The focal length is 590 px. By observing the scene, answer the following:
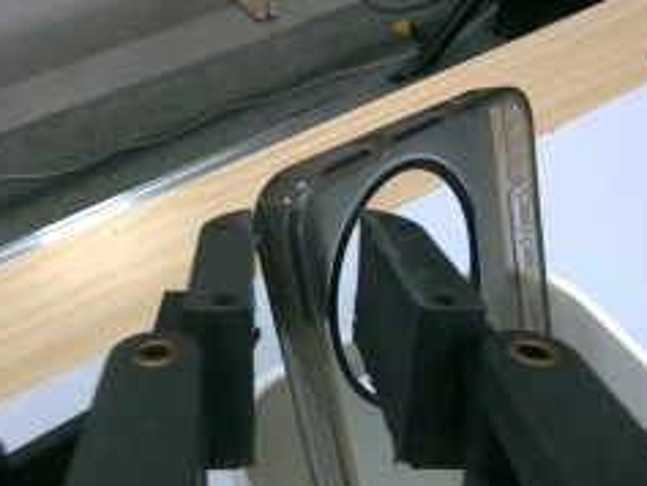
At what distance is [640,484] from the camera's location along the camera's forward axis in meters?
0.06

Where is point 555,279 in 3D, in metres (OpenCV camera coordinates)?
(0.056, 0.009, 0.153)

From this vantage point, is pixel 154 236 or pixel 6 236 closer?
pixel 154 236

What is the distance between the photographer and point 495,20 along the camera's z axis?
1573 millimetres

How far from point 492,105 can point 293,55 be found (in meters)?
1.56

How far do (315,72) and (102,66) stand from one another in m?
0.60

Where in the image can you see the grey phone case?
(309, 285)

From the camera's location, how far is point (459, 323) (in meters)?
0.08

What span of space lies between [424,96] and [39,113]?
136.4cm

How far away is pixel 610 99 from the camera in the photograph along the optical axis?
1.309ft

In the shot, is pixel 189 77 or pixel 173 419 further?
pixel 189 77

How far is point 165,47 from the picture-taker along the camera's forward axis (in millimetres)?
1647

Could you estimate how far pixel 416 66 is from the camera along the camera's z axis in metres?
1.50

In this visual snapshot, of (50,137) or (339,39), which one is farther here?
(339,39)

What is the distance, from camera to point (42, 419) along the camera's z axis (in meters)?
0.23

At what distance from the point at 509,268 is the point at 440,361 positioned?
6.8cm

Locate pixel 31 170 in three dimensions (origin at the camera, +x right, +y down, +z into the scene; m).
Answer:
(-0.695, -0.171, 1.337)

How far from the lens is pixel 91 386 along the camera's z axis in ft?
0.80
